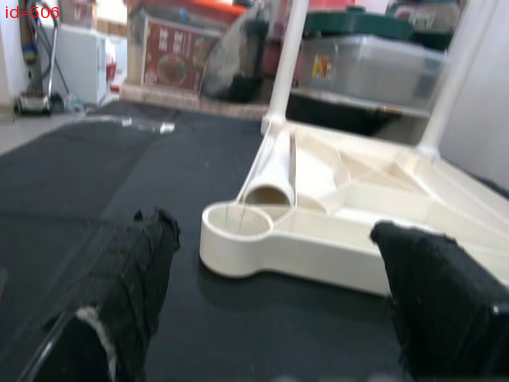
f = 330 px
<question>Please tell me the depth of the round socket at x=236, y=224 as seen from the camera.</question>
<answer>About 27.1 cm.</answer>
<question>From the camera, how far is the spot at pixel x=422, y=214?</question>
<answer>About 38.3 cm.</answer>
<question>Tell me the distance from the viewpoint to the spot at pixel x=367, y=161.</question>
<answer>About 56.1 cm.</answer>
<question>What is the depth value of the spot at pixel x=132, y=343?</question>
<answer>About 7.0 cm.</answer>
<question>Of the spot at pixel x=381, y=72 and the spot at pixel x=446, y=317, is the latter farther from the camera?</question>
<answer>No.</answer>
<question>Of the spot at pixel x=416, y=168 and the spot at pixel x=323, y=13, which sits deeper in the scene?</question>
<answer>The spot at pixel x=323, y=13.</answer>
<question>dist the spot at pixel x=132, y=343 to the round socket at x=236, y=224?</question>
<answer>About 20.1 cm.</answer>
